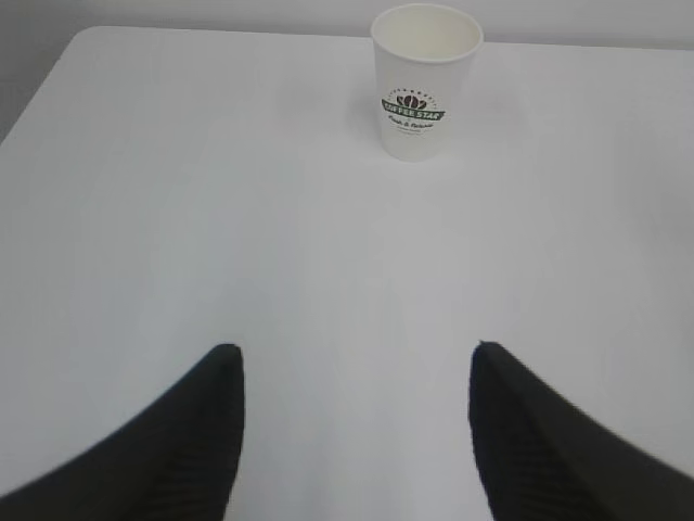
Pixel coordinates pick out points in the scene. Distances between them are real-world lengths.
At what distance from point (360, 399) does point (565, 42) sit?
0.532 m

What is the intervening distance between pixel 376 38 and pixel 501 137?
0.174 meters

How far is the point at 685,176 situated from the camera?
493mm

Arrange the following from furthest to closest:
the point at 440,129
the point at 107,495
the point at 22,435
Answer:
the point at 440,129 > the point at 22,435 > the point at 107,495

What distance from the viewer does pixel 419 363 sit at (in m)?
0.374

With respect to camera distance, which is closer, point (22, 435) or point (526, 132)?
point (22, 435)

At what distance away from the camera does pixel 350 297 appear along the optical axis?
407 mm

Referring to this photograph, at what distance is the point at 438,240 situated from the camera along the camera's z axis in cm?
44.5

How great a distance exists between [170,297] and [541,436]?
36.1cm

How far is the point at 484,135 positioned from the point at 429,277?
18.8cm

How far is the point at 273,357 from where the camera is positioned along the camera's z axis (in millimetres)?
374

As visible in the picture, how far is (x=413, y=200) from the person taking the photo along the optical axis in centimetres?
47.5

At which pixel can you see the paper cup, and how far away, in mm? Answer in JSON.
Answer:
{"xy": [425, 81], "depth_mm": 428}

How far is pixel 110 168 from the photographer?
1.608 feet

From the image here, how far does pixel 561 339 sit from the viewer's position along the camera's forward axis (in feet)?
1.269

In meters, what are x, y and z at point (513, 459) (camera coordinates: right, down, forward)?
(0.028, 0.037, 0.092)

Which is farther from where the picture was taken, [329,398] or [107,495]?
[329,398]

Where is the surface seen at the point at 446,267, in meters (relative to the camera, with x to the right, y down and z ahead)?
(0.079, 0.020, 0.426)
